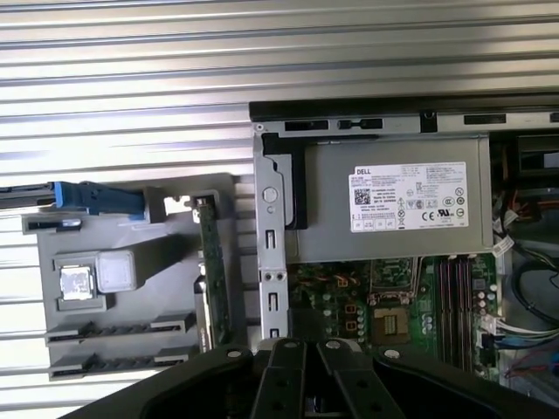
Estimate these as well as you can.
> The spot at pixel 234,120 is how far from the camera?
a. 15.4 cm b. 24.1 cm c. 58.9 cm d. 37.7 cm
d
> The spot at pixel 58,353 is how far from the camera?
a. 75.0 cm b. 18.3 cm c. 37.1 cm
c
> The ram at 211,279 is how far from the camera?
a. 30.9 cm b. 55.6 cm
a
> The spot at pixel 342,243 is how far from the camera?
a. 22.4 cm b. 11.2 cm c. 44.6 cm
a
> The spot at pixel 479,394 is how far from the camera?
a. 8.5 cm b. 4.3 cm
a
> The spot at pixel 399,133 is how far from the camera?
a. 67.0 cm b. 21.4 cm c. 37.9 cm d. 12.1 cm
b
